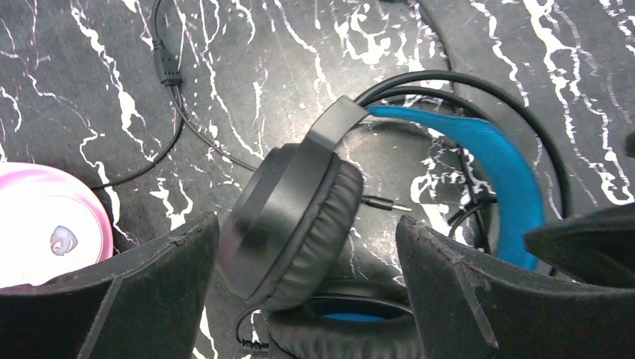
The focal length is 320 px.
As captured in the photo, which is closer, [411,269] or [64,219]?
[411,269]

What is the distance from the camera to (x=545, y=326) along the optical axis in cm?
5.4

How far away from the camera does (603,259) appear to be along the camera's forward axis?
0.119 metres

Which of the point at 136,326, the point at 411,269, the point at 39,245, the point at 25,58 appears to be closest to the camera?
the point at 136,326

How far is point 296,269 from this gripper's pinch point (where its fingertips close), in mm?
24

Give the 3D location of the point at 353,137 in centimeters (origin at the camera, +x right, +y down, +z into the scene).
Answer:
(3.1, -3.4, 24.5)

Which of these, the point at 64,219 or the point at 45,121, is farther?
the point at 45,121

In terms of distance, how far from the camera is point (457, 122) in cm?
20.5

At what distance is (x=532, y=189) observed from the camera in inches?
7.75

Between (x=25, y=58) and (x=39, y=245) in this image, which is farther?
(x=25, y=58)

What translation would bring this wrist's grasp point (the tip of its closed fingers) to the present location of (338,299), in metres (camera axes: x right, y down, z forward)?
(0.021, 0.061, 0.069)

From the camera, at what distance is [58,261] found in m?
0.183

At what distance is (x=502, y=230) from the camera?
0.751 ft

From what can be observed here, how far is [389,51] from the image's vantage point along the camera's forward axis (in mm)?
245

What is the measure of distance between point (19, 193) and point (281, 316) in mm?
159

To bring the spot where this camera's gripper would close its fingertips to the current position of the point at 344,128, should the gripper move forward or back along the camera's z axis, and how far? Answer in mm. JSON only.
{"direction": "forward", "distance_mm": 37}

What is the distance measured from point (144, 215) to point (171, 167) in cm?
4.2

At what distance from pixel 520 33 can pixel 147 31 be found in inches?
11.21

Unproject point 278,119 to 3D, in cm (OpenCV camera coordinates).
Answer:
(-2.5, -4.8, 24.5)

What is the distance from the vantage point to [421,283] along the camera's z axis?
0.112 meters

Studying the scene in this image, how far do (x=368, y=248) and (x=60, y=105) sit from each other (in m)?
0.259

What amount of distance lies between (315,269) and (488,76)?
0.203m

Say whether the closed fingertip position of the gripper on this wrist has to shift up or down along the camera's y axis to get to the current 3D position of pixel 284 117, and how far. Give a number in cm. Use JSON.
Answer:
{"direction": "up", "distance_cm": 6.7}

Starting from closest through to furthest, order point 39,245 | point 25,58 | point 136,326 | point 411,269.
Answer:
point 136,326, point 411,269, point 39,245, point 25,58

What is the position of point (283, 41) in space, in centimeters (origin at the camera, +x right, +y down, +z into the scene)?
(-2.1, -10.7, 24.5)

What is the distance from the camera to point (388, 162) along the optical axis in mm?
246

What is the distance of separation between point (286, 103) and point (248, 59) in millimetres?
44
